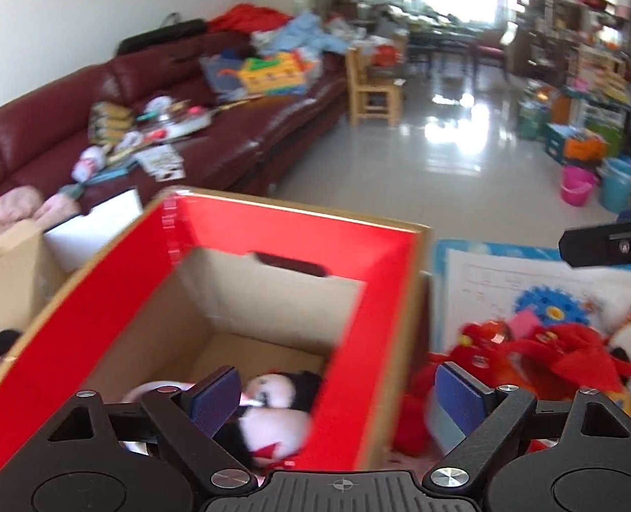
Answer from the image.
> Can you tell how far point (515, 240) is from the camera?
55.3 inches
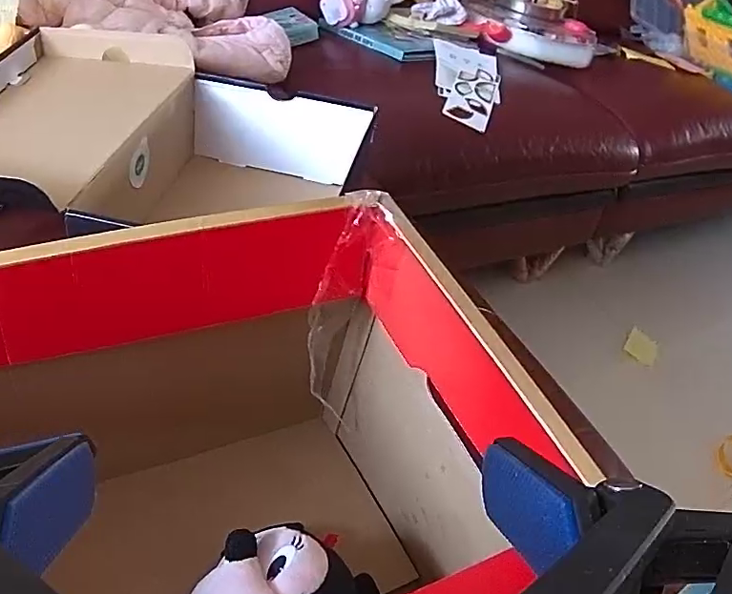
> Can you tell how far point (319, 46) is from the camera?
53.9 inches
